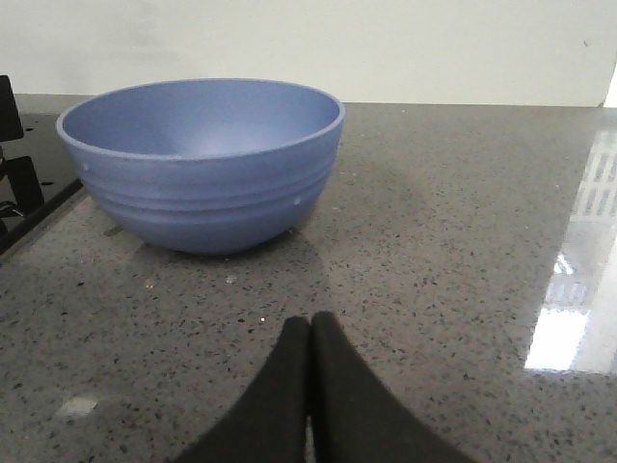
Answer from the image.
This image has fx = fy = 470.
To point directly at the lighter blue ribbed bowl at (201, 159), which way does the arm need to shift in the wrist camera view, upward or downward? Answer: up
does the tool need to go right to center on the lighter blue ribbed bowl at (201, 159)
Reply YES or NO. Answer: NO
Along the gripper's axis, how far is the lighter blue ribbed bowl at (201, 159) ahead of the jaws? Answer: 92 mm
